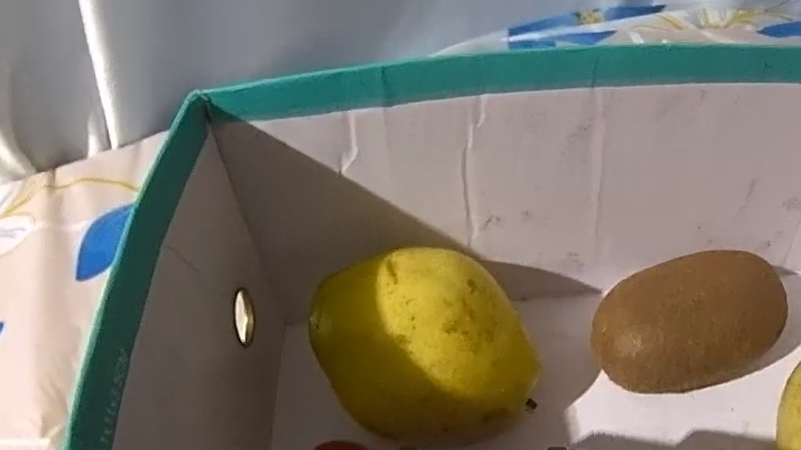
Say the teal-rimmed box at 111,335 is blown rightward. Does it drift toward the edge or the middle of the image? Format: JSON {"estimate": "the middle"}
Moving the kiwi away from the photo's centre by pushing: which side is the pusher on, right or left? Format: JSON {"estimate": "left"}
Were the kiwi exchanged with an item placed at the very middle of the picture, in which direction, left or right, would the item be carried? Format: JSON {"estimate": "right"}
